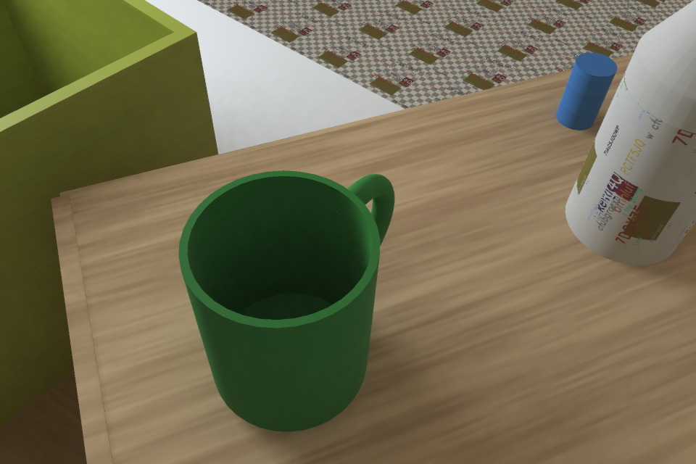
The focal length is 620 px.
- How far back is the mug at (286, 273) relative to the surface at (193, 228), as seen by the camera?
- 6.6 cm.
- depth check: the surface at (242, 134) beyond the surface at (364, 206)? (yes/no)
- Yes.
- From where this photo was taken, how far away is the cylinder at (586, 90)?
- 36.7 cm.
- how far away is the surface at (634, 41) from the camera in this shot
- 233.3 cm.
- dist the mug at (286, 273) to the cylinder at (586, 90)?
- 21.5 cm.
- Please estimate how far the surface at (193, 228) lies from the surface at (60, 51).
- 40.8 cm.
